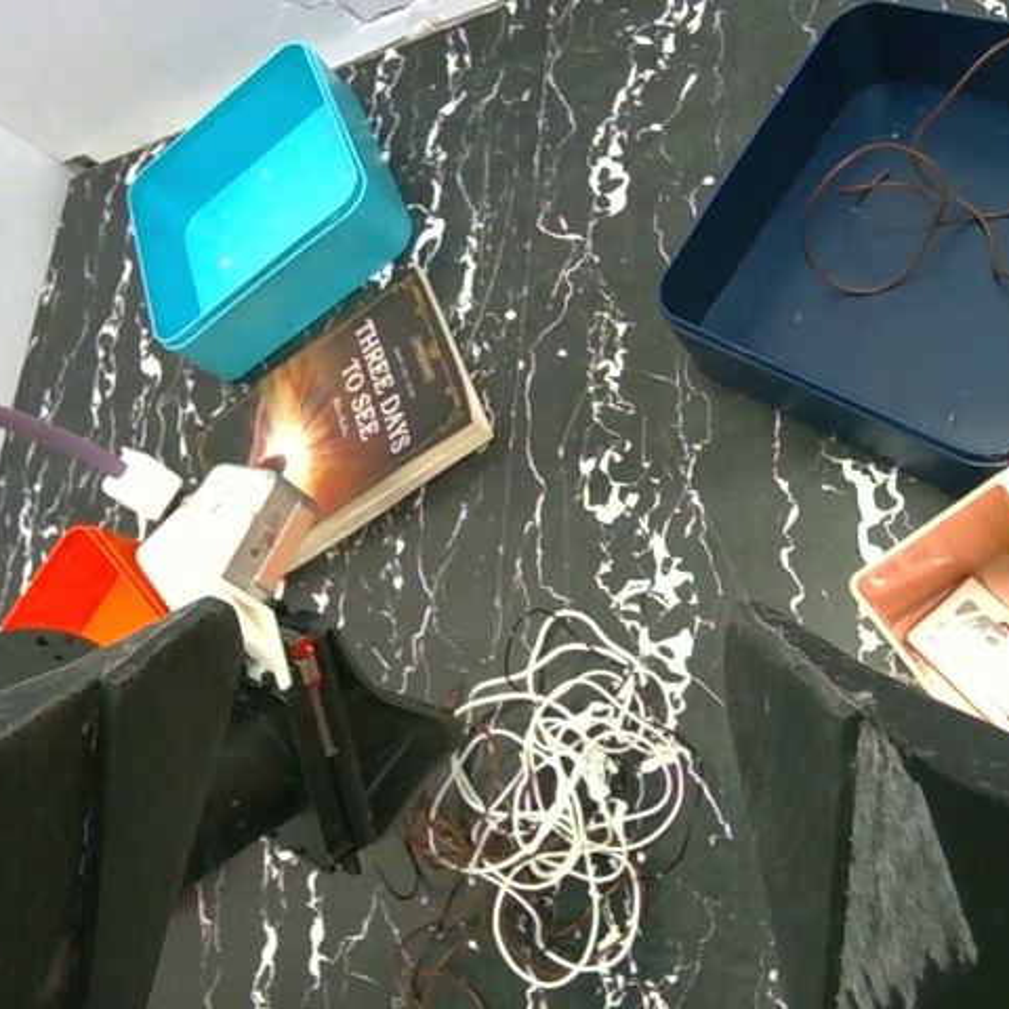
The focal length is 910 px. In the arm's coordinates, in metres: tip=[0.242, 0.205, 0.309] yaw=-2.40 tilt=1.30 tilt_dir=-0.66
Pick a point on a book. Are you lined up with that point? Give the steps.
Book: pixel (360, 419)
Where the gripper would land if it went straight down: (848, 771)
Error right in the image: about -0.259 m
Error up in the image: about 0.226 m
Image right, in the arm's axes = (cos(yaw), sin(yaw)) = (cos(-2.40), sin(-2.40)) = (-0.737, -0.675)
Image up, in the arm's axes = (-sin(yaw), cos(yaw)) = (0.675, -0.737)
Move = error right * image right + error up * image up = -0.259 * (-0.737, -0.675) + 0.226 * (0.675, -0.737) = (0.343, 0.008) m
Goal = tip + move = (0.242, 0.205) + (0.343, 0.008) = (0.585, 0.213) m
Length of the move = sqrt(0.343^2 + 0.008^2) = 0.343 m
Lined up (within 0.02 m)? 0.343 >= 0.02, so no
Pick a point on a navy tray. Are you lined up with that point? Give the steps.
Navy tray: pixel (949, 368)
Where the gripper would land if it went straight down: (848, 771)
Error right in the image: about 0.070 m
Error up in the image: about 0.174 m
Image right, in the arm's axes = (cos(yaw), sin(yaw)) = (cos(-2.40), sin(-2.40)) = (-0.737, -0.675)
Image up, in the arm's axes = (-sin(yaw), cos(yaw)) = (0.675, -0.737)
Move = error right * image right + error up * image up = 0.070 * (-0.737, -0.675) + 0.174 * (0.675, -0.737) = (0.066, -0.175) m
Goal = tip + move = (0.242, 0.205) + (0.066, -0.175) = (0.308, 0.030) m
Length of the move = sqrt(0.066^2 + (-0.175)^2) = 0.187 m
Lined up (within 0.02 m)? 0.187 >= 0.02, so no
